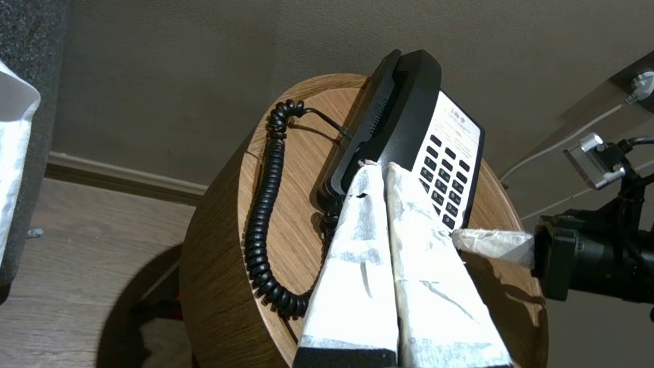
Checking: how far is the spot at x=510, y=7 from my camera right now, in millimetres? Approximately 527 millimetres.
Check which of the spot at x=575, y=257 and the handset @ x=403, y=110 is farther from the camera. The handset @ x=403, y=110.
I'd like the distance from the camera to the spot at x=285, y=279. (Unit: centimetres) Approximately 30.6 centimetres.
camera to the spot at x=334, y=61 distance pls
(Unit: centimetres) Approximately 60.0 centimetres.
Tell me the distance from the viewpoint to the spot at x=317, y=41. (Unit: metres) Approximately 0.567 metres.
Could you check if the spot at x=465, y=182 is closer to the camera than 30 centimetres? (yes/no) No.
